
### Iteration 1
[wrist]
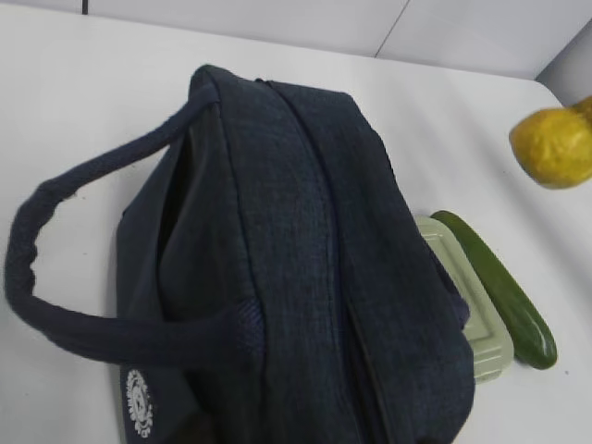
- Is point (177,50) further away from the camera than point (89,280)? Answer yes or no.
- yes
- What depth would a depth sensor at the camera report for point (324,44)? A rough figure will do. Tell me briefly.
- Approximately 0.66 metres.
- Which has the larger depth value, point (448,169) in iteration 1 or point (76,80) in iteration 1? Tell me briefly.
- Point (448,169) in iteration 1.

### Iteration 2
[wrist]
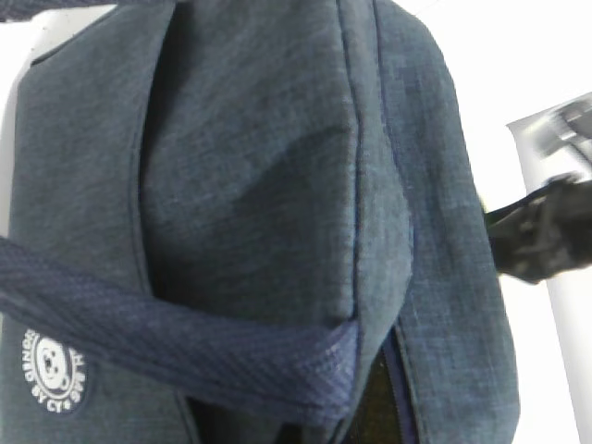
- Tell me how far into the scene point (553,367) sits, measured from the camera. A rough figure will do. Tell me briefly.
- The depth is 0.55 metres.
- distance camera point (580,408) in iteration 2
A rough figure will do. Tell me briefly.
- Somewhere near 0.55 metres.
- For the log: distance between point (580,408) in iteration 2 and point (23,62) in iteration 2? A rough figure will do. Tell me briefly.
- Approximately 0.67 metres.
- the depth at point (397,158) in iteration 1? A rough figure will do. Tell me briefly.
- 0.55 metres.
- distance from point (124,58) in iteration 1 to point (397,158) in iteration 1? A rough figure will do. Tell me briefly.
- Around 0.33 metres, point to point.
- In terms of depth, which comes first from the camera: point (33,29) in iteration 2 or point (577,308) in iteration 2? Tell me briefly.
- Point (33,29) in iteration 2 is closest.
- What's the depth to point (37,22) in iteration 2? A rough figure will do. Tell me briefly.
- Its depth is about 0.29 metres.
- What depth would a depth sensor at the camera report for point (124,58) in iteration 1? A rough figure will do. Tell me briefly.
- It's 0.50 metres away.
